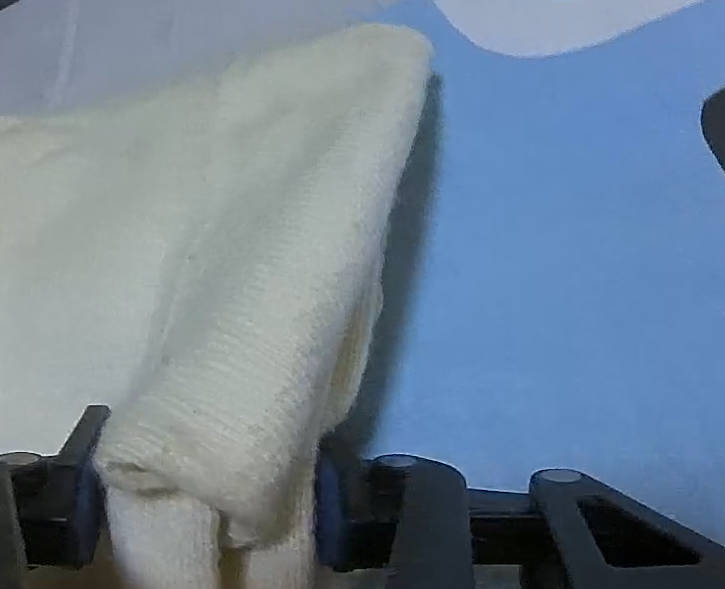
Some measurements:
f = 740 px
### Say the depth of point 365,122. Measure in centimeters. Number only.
15.3

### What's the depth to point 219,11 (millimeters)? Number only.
285

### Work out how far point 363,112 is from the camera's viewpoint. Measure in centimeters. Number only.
15.6

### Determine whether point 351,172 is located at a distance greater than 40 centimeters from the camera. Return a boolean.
false

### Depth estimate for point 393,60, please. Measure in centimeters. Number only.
16.9

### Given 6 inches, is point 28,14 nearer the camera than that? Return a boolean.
false

